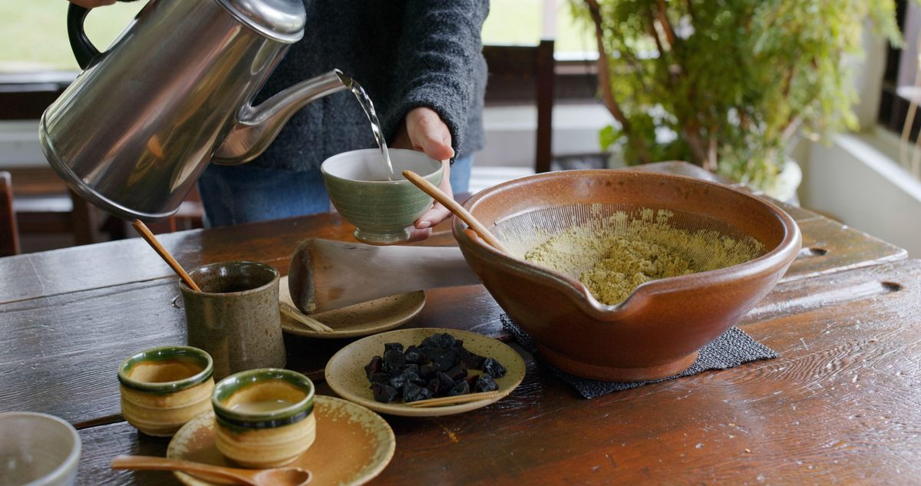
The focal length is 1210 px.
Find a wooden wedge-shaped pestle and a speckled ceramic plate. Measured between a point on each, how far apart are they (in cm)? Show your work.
Wooden wedge-shaped pestle: at (369, 272), depth ≈ 108.5 cm
Speckled ceramic plate: at (374, 346), depth ≈ 100.5 cm
Offset in the image plane ≈ 6.1 cm
Depth offset = 108.5 − 100.5 = 8.0 cm
Distance = √(offset in the image plane² + depth offset²) = √(6.1² + 8.0²) = 10.1 cm
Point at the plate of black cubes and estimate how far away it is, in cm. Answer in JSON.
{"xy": [424, 370], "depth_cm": 94.7}
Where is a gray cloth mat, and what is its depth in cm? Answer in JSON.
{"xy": [706, 358], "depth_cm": 102.4}
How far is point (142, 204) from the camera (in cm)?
106.7
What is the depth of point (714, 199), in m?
1.10
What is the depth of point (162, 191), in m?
1.08
